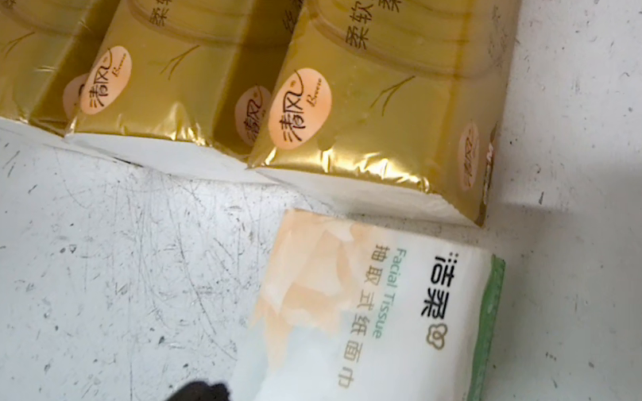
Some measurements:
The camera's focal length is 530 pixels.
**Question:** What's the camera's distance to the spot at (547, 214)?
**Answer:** 9.2 inches.

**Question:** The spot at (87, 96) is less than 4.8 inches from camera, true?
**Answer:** No.

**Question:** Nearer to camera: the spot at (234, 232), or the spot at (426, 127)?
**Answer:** The spot at (426, 127).

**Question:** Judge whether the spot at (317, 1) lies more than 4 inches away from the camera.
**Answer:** Yes.

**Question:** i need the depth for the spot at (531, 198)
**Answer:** 9.5 inches.

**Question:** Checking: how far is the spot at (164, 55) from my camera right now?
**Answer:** 10.5 inches.

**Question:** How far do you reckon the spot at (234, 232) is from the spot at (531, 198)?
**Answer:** 6.3 inches.

